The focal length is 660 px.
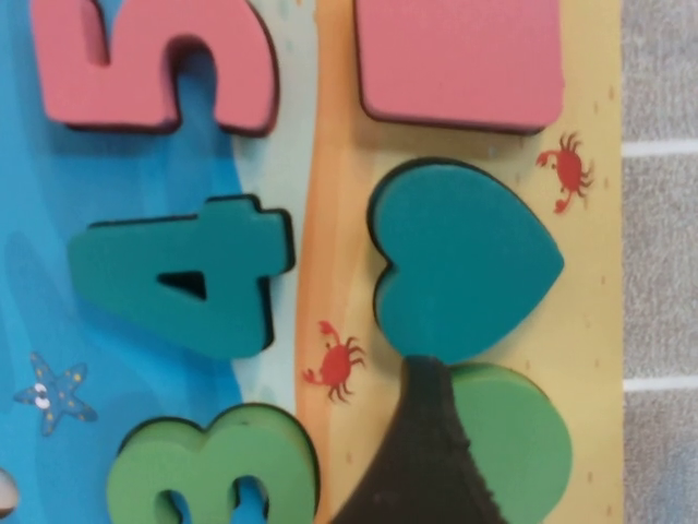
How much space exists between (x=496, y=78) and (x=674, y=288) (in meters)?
0.06

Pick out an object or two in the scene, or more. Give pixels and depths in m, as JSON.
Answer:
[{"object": "teal heart", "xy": [458, 262], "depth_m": 0.118}, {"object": "board", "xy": [594, 273], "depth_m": 0.127}, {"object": "green disc", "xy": [524, 448], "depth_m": 0.124}]

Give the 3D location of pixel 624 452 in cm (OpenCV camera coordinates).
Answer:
(5.9, 3.9, 14.4)

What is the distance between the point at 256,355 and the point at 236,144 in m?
0.04

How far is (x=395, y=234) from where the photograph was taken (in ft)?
0.38

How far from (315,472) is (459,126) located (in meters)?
0.07

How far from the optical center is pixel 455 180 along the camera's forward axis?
11.5cm

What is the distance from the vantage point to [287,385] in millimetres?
127

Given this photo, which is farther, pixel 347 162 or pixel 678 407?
pixel 678 407

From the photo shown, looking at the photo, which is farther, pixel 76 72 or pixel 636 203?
pixel 636 203

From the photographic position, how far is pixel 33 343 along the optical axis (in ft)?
0.41

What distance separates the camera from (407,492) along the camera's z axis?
0.07 m

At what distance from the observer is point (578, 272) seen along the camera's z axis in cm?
12.7

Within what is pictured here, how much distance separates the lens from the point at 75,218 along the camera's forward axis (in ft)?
0.40

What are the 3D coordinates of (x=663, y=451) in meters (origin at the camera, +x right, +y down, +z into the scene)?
(0.067, 0.039, 0.144)

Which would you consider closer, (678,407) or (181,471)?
(181,471)

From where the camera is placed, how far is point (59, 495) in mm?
130

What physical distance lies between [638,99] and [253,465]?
3.96 inches
